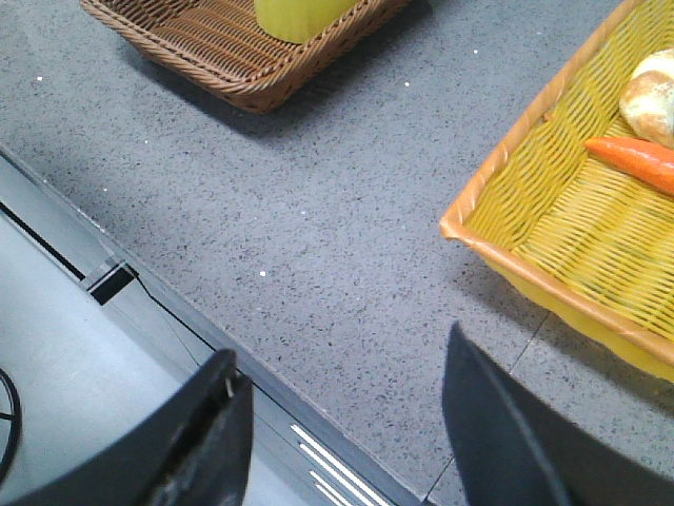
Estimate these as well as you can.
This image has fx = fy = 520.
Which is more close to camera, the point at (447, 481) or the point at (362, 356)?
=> the point at (447, 481)
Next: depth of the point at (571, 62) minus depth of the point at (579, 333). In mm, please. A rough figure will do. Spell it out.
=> sixty-four millimetres
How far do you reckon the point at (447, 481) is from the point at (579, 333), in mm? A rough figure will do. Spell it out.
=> one hundred thirty-two millimetres
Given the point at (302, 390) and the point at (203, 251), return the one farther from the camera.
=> the point at (203, 251)
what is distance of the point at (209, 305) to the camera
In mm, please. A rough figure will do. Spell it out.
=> three hundred sixty-nine millimetres
